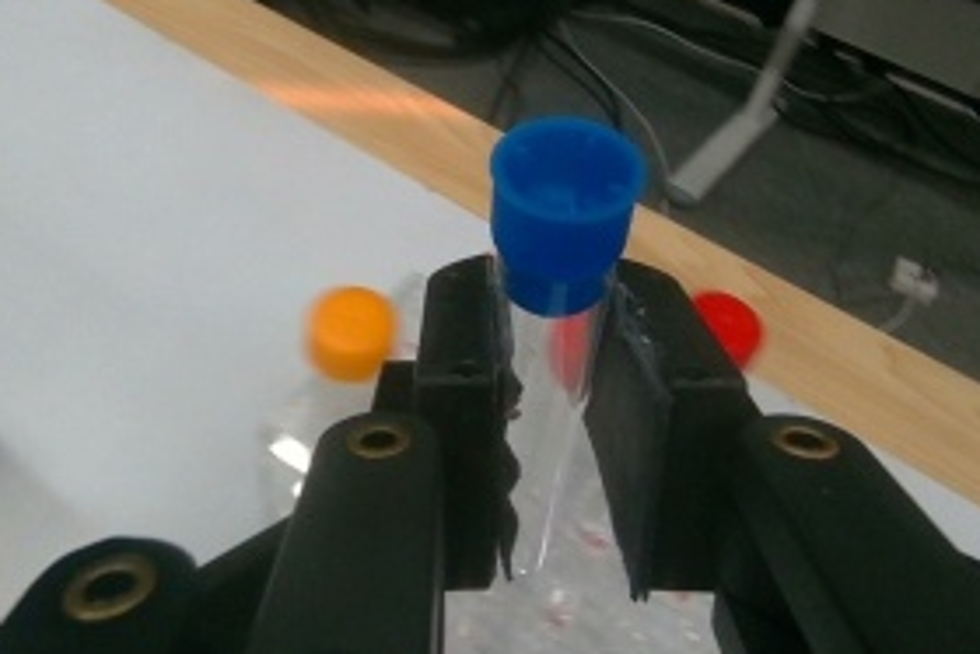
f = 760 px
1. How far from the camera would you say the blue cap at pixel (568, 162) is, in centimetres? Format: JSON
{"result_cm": 6.9}
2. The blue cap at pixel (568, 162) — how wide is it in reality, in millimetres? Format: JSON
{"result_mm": 12}
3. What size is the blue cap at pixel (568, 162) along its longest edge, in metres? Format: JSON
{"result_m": 0.019}
